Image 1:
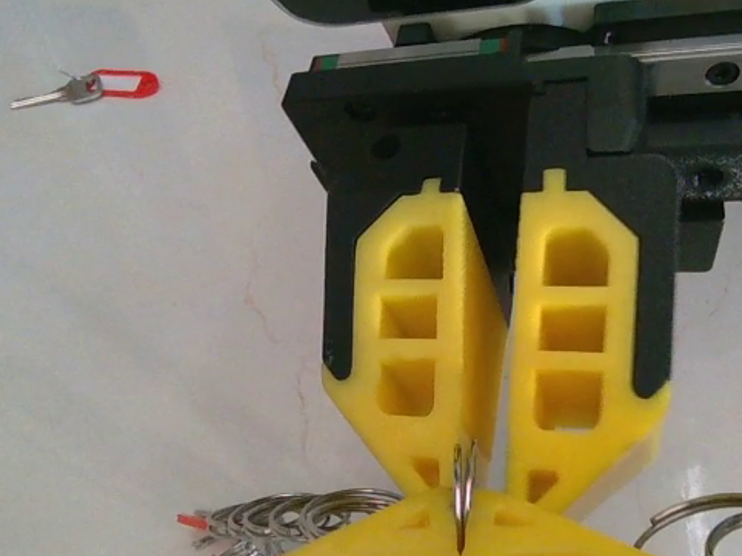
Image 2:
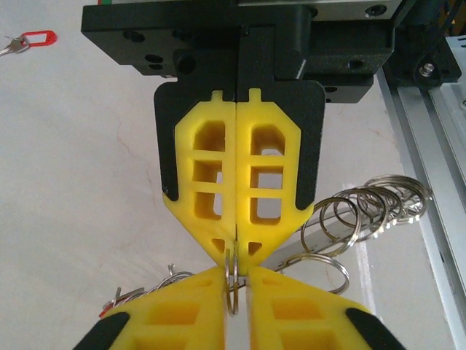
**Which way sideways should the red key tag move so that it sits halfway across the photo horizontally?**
right

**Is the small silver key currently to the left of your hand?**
yes

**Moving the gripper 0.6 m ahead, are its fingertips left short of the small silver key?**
no

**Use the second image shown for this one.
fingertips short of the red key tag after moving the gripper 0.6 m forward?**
no

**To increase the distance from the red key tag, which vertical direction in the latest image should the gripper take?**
down

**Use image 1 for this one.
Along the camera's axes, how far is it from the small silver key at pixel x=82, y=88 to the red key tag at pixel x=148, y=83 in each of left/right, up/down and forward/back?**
right by 0.039 m, up by 0.005 m and forward by 0.008 m

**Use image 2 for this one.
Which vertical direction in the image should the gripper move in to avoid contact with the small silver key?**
down

